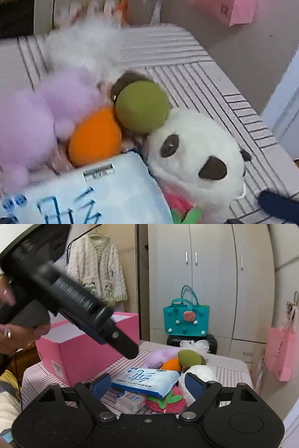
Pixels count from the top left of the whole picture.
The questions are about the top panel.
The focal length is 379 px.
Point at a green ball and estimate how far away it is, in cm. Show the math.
Position in the image: (142, 105)
Edge pixels: (118, 119), (166, 95)
Apparent span = √((166 − 118)² + (119 − 95)²) = 54 px
Real span ≈ 4.4 cm
Distance from the camera = focal length × real span ÷ apparent span = 379 × 4.4 ÷ 54 = 30.9 cm
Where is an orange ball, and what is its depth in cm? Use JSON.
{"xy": [95, 135], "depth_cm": 29.5}
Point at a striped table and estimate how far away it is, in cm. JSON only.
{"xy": [214, 67], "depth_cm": 45.8}
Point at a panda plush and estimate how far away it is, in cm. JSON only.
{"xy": [197, 163], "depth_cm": 26.6}
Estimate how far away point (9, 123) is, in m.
0.29
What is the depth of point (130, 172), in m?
0.28
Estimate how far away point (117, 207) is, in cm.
25.8
